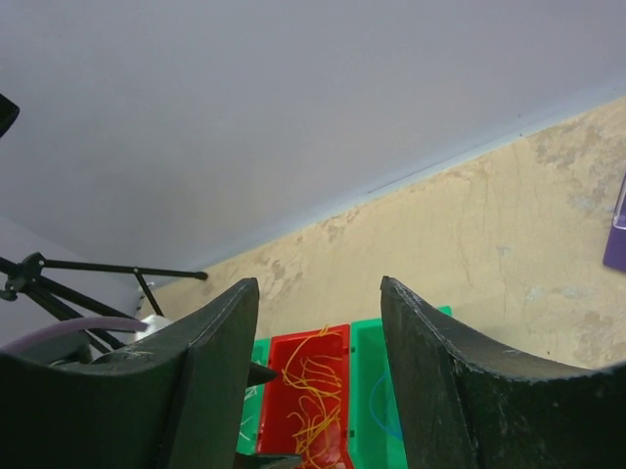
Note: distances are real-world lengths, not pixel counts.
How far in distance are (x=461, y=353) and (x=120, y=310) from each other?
3.273 ft

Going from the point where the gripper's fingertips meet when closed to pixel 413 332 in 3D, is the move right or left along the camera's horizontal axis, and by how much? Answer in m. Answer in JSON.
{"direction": "right", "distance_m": 0.025}

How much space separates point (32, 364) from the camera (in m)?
0.040

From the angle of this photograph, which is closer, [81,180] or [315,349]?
[315,349]

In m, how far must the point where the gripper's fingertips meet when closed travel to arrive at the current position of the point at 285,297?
0.520

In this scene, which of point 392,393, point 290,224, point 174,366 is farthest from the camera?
point 290,224

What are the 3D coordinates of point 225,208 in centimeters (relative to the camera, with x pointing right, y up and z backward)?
(-18.6, 6.2, -75.2)

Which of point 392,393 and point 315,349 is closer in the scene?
point 392,393

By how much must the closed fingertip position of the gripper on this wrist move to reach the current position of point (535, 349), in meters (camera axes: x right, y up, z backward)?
(0.235, -0.101, -0.266)

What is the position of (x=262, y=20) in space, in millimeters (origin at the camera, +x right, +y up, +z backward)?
(-75, 283, -490)

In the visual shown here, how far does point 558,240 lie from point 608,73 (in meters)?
0.272

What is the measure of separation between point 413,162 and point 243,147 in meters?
0.288

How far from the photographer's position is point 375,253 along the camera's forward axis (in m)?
0.607

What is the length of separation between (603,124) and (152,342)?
2.064 ft

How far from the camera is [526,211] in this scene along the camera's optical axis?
508mm

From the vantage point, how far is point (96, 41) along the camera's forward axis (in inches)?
20.22

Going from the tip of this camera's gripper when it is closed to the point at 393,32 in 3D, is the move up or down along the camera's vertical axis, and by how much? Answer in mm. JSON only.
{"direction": "up", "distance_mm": 290}

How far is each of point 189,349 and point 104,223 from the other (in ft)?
2.726

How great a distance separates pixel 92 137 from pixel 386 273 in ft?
1.731

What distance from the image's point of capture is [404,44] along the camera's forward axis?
0.511 m

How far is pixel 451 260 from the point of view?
529 mm

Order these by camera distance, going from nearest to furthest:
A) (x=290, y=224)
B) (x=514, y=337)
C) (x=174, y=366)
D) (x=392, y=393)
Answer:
(x=174, y=366)
(x=514, y=337)
(x=392, y=393)
(x=290, y=224)

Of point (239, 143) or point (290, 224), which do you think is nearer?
point (239, 143)

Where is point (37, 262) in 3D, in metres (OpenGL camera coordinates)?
(-0.416, -0.032, -0.558)

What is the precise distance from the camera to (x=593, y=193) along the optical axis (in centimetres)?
47.2

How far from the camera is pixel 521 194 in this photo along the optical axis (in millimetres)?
524

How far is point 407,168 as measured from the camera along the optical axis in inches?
25.94
